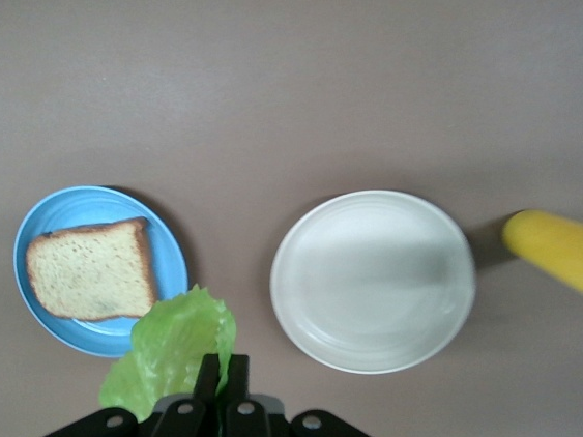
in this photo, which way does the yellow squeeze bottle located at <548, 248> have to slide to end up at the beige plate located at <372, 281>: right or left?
left
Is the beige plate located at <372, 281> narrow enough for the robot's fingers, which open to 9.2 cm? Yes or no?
no
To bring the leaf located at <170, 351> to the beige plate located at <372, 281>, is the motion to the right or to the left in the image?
right
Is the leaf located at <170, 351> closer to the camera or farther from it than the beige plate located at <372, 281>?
closer
